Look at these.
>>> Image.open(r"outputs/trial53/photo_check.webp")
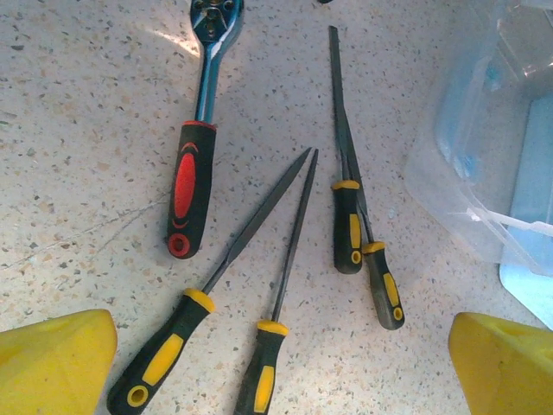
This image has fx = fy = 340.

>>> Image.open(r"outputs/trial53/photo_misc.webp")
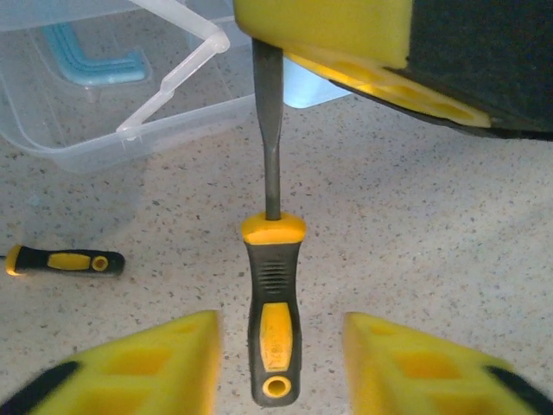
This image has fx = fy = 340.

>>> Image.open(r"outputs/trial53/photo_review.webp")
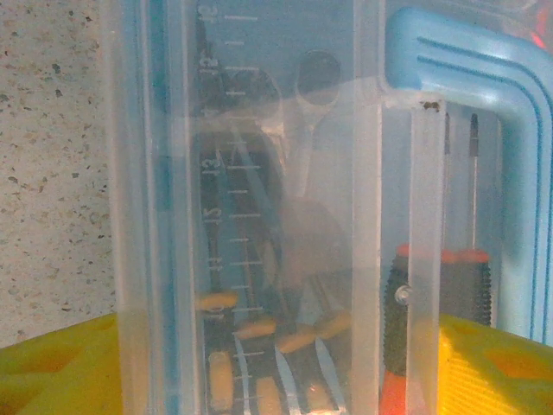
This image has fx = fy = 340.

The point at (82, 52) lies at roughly 164 mm from the camera.
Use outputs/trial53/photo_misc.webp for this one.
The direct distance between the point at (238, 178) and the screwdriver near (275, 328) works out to 168 mm.
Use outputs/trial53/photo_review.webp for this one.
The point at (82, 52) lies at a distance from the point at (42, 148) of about 51 mm.
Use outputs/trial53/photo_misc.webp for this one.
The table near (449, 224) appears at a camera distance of 278 mm.
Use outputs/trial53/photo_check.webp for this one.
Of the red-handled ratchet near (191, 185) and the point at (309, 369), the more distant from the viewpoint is the point at (309, 369).
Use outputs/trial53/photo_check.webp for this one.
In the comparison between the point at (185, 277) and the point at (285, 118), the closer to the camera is the point at (185, 277).
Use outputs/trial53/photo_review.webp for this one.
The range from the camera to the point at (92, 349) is 69 mm.
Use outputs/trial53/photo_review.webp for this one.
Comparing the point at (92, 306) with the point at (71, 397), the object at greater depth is the point at (92, 306).
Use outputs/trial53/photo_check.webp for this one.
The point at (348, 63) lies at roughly 249 mm from the camera.
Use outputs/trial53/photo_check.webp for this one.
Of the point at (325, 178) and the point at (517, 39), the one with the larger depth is the point at (517, 39).
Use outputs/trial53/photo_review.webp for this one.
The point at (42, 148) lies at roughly 160 mm from the camera.
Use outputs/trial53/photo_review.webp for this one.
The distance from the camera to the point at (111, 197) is 173 mm.
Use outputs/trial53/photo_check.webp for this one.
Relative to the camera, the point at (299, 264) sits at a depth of 209 mm.
